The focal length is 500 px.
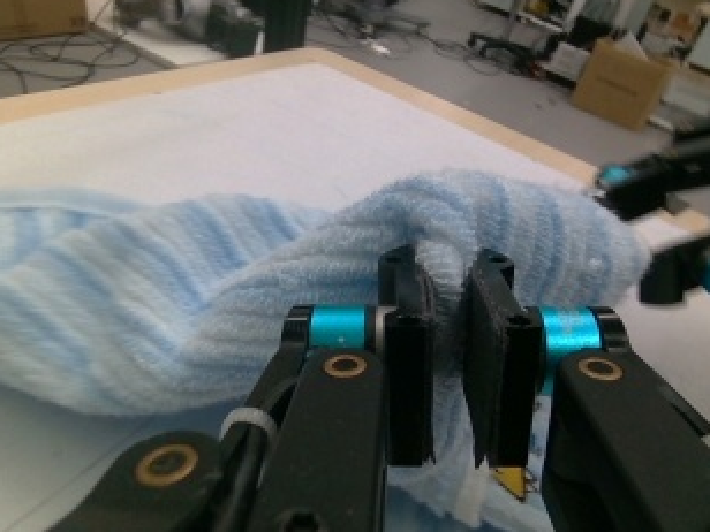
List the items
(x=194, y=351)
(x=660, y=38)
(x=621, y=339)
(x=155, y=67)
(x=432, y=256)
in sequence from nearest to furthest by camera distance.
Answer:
(x=621, y=339)
(x=432, y=256)
(x=194, y=351)
(x=155, y=67)
(x=660, y=38)

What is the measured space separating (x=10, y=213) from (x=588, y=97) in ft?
9.903

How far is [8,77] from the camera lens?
5.710 feet

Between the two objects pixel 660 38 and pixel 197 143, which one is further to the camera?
pixel 660 38

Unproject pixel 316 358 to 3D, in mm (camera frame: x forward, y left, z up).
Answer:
(73, 5, -13)

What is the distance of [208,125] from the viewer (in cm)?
37.2

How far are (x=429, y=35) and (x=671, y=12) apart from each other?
1612mm

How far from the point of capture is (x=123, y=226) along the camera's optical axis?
191 millimetres

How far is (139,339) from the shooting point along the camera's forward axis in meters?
0.173

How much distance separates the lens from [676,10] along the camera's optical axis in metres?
3.108

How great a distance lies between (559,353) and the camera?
0.258ft

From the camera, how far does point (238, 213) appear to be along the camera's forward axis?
21.3 centimetres

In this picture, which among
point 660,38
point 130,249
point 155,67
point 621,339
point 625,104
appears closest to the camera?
point 621,339

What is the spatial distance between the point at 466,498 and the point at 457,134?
35.4 centimetres

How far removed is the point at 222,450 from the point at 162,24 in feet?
8.420

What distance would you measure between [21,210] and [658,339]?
32.3 cm

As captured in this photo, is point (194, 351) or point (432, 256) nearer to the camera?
point (432, 256)

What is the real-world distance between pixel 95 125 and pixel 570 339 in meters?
0.350

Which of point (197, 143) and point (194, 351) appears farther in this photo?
point (197, 143)

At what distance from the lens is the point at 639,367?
0.224ft

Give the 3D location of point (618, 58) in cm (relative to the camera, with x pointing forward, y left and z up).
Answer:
(251.8, -138.8, 109.2)

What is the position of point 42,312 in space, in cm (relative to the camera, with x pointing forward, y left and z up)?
(17.5, 10.4, -1.5)

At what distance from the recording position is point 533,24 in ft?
11.361
